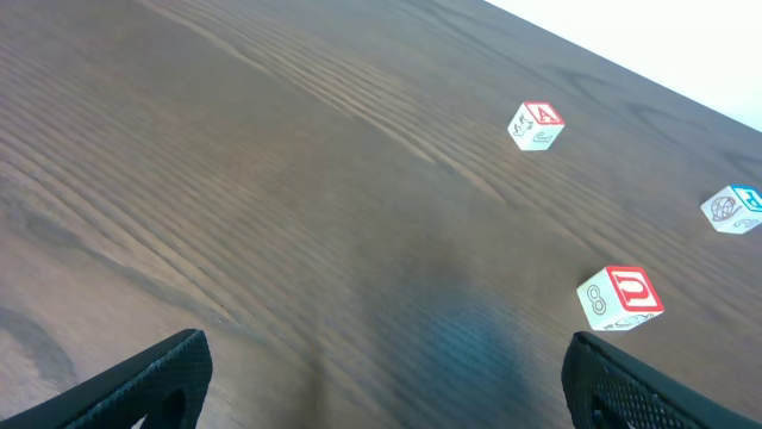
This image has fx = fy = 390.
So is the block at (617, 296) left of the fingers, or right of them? right
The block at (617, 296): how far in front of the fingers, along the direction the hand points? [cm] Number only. 11.5
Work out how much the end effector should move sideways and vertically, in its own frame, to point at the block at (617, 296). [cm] right by 14.1; down by 7.3
